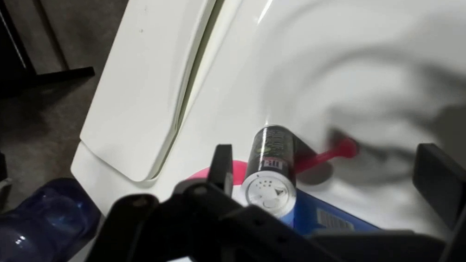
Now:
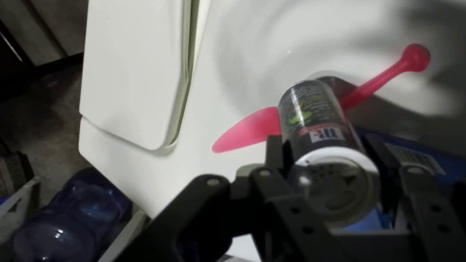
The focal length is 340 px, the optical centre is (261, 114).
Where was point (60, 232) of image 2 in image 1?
[21, 239]
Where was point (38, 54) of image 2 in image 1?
[41, 62]
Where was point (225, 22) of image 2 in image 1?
[213, 95]
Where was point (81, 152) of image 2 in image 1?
[73, 170]
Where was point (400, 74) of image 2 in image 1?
[335, 157]
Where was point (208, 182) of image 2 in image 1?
on the gripper
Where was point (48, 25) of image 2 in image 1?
[56, 38]
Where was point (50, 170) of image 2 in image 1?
[25, 174]
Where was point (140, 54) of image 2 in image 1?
[142, 103]
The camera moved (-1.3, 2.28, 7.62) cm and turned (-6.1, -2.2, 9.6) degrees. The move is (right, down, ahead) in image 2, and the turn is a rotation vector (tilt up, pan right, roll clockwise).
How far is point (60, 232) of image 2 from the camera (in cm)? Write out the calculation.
In image 1: (21, 239)
Lens distortion: small
Without the rotation = (21, 239) rotated by (6.1, 2.2, -9.6) degrees = (68, 231)
Shift in x = 68 - 60 = 8 px, too small to triangulate
Depth ≈ 127.2 cm
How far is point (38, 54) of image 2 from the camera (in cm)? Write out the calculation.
In image 1: (41, 62)
Lens distortion: small
Without the rotation = (41, 62) rotated by (6.1, 2.2, -9.6) degrees = (47, 63)
Shift in x = 47 - 38 = 9 px, too small to triangulate
Depth ≈ 136.6 cm
